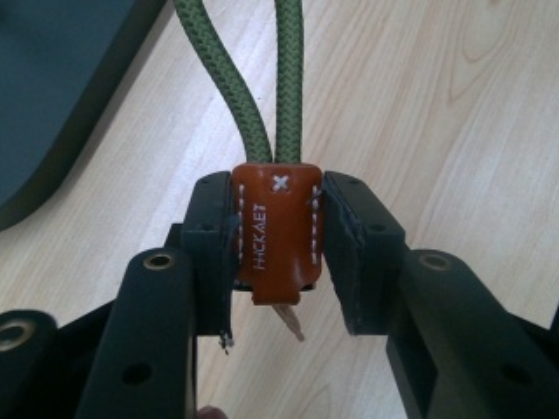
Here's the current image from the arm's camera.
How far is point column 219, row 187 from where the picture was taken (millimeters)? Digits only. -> 99
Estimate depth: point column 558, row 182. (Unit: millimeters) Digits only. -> 231
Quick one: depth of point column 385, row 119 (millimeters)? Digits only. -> 228
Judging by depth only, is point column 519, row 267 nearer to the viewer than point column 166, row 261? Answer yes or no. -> No
